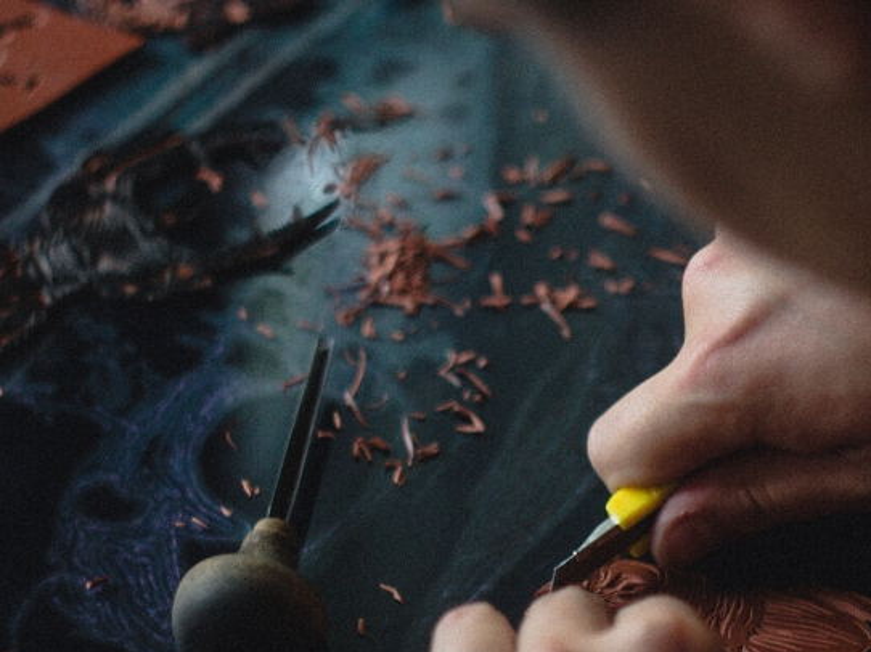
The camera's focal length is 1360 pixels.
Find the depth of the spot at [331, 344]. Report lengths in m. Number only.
0.430
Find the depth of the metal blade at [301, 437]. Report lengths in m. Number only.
0.390
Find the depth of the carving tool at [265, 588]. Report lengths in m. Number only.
0.321
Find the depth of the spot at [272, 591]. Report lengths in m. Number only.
0.321
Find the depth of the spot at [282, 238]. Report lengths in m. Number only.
0.470
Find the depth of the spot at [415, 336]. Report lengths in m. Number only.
0.432
